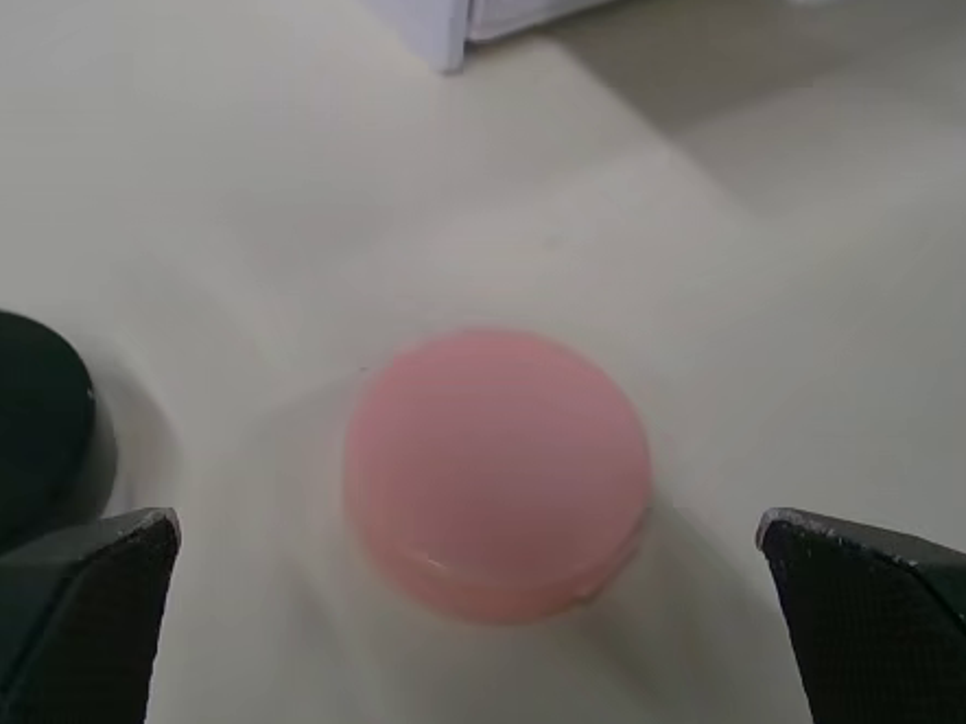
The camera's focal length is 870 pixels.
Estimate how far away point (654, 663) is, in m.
0.147
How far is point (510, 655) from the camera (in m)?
0.149
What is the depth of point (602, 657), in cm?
14.8
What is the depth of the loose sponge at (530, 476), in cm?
15.4
